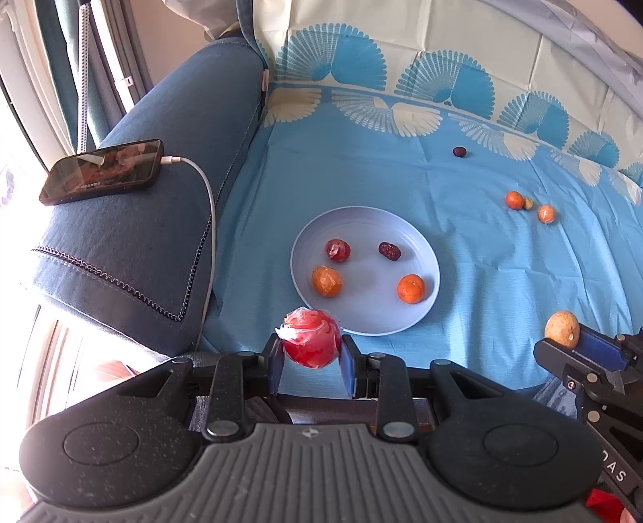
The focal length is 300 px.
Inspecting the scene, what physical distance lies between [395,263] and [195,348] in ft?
0.928

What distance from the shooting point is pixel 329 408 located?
324 millimetres

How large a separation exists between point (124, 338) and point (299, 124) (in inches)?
20.86

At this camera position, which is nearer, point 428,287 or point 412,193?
point 428,287

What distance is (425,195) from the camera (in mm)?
488

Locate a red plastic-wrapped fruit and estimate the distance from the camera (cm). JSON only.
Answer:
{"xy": [310, 337], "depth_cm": 13.9}

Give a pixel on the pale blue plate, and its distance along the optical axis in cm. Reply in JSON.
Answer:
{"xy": [430, 261], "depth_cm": 39.0}

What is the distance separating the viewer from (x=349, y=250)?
0.398 metres

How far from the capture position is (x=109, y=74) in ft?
1.806

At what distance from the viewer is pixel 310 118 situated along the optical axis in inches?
23.69

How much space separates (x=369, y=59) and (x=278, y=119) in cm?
26.0

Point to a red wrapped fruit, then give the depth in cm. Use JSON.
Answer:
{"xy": [338, 250], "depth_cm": 38.6}

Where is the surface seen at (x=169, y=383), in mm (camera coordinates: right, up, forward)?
(-43, -34, 78)

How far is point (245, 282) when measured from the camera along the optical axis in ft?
1.212

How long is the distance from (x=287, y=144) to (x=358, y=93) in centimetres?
25.8

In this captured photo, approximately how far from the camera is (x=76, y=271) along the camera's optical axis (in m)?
0.210

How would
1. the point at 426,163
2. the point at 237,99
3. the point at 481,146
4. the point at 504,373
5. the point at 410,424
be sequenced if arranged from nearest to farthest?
the point at 410,424, the point at 504,373, the point at 237,99, the point at 426,163, the point at 481,146

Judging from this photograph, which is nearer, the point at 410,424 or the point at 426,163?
the point at 410,424

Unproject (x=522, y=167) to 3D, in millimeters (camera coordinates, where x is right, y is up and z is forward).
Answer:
(495, 241, 552)

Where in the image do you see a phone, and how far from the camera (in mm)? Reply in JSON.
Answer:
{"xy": [103, 171], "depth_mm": 261}

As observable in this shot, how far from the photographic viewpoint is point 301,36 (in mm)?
519

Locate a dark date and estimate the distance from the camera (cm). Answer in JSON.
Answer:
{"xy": [389, 250], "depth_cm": 39.9}
